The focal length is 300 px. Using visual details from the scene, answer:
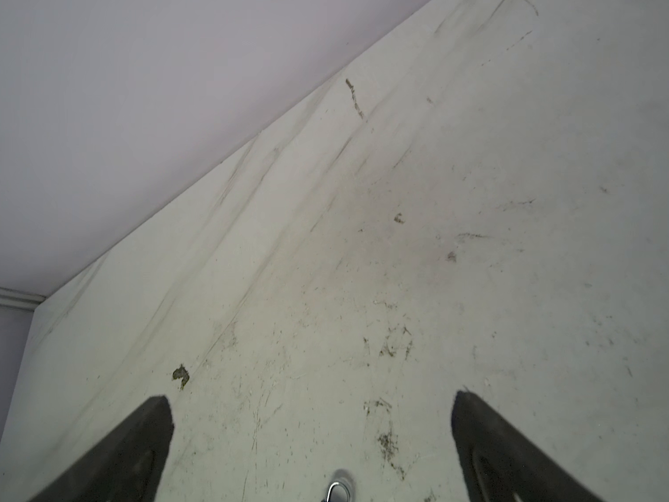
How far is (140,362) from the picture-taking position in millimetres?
393

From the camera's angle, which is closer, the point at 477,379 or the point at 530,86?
the point at 477,379

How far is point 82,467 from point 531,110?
0.324 m

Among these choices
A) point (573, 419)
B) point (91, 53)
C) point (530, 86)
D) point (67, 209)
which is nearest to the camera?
point (573, 419)

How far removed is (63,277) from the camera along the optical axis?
627 millimetres

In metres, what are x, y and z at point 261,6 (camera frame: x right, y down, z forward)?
(-0.083, -0.257, 0.318)

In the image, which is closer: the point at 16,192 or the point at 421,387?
the point at 421,387

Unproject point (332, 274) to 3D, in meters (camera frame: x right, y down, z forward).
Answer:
(-0.004, 0.021, 0.293)

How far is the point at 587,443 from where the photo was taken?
184mm

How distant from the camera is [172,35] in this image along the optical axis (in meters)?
0.315

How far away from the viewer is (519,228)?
23.1cm

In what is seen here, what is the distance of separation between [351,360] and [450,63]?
28.5cm

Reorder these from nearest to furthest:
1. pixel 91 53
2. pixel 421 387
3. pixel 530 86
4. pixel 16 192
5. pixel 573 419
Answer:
pixel 573 419 → pixel 421 387 → pixel 530 86 → pixel 91 53 → pixel 16 192

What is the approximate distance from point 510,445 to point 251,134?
1.528 ft

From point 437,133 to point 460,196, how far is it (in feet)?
0.221

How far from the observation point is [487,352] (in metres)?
0.217

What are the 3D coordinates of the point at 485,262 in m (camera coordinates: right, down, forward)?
(0.111, 0.008, 0.235)

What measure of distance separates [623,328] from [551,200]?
8.6 centimetres

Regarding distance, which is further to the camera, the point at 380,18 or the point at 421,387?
the point at 380,18

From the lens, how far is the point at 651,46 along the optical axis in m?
0.228

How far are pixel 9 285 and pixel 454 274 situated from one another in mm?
899

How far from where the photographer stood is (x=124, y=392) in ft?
1.277

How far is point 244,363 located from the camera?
310 millimetres
